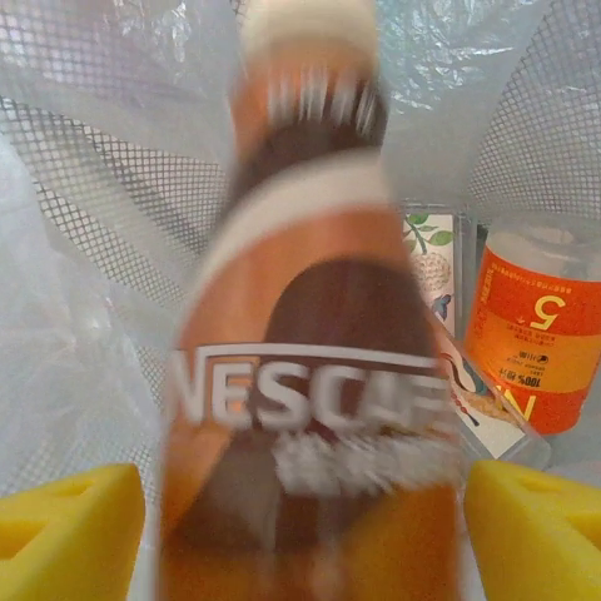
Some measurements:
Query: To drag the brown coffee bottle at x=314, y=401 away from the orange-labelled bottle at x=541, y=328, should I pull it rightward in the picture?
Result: no
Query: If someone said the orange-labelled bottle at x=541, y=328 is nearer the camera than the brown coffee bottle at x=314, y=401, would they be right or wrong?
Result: wrong
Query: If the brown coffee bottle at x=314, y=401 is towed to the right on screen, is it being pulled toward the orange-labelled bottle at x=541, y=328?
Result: yes
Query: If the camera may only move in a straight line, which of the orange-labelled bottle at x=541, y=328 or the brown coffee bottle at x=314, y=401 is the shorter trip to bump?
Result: the brown coffee bottle
